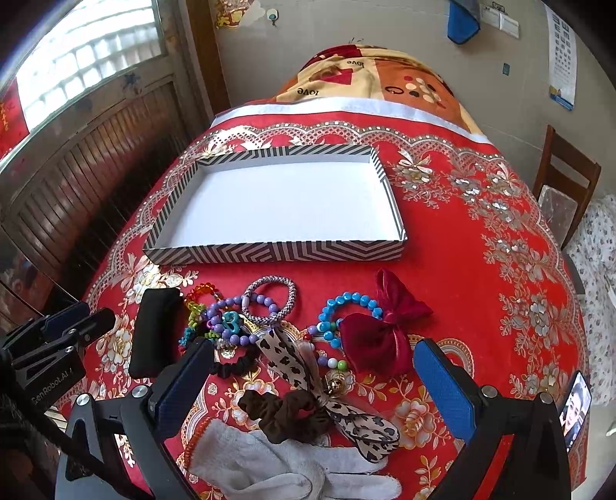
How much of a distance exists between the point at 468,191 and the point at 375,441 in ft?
1.362

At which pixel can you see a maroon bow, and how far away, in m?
(379, 330), 0.191 m

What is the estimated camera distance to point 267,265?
0.274 m

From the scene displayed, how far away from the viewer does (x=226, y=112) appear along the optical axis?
0.485 metres

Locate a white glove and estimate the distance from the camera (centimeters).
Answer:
(270, 469), 14.6 centimeters

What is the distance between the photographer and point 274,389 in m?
0.197

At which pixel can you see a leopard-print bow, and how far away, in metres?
(327, 389), 0.185 metres

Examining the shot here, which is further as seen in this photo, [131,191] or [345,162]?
[131,191]

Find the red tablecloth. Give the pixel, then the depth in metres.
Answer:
[461,269], 0.253 metres

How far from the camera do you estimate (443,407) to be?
0.073 m

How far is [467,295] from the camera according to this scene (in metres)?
0.233

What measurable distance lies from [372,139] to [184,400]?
487mm

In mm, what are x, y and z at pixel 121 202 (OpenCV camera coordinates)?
(-471, -178, 436)

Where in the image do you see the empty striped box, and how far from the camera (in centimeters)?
(270, 252), 25.6 centimeters

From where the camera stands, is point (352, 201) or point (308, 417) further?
point (352, 201)

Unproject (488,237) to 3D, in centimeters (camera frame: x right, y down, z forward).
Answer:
(26.8, -5.3, 28.0)

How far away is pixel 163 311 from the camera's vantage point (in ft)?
0.717

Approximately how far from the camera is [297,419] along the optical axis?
0.165m

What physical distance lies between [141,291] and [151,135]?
1.653ft

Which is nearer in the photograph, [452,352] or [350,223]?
[452,352]

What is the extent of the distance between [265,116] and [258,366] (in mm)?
512

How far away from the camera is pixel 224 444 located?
0.151 m

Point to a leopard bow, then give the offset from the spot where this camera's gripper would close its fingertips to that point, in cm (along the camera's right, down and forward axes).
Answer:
(300, 365), offset (-0.9, 3.8, 5.2)
